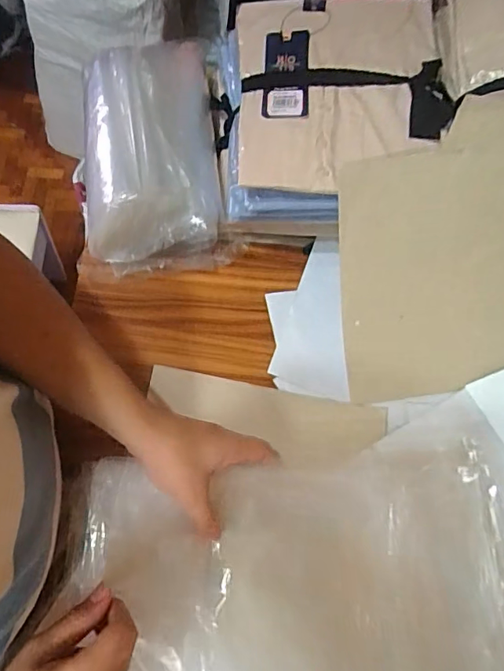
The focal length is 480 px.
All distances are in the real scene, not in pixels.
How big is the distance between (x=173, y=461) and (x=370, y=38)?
47.9 cm

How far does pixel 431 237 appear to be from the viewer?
525 millimetres

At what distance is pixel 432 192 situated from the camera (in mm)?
505

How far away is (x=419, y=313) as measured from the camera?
21.94 inches

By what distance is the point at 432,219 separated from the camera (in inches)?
20.34

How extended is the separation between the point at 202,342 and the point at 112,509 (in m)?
0.22

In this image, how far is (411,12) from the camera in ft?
1.83

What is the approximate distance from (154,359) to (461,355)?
1.064 feet

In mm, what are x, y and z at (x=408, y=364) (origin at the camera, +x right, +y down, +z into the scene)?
(153, 27, 574)

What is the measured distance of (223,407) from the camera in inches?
21.20

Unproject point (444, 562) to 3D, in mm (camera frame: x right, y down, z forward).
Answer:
(156, 198, 486)

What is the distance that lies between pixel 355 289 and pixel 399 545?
24.9 centimetres

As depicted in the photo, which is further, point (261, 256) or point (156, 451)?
point (261, 256)

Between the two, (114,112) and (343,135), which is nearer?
(343,135)

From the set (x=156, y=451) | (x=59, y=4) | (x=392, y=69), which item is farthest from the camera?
(x=59, y=4)

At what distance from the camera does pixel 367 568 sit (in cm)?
47.7

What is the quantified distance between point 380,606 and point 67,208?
4.929ft

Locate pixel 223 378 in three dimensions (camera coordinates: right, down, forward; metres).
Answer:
(-0.043, 0.046, 0.549)

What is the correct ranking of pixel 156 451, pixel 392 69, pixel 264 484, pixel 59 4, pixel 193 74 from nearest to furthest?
pixel 156 451 < pixel 264 484 < pixel 392 69 < pixel 193 74 < pixel 59 4

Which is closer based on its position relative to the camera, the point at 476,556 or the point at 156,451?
the point at 156,451

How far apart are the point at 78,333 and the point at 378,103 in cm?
38.0

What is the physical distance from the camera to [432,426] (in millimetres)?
576

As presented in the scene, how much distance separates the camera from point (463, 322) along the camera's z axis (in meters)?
0.56
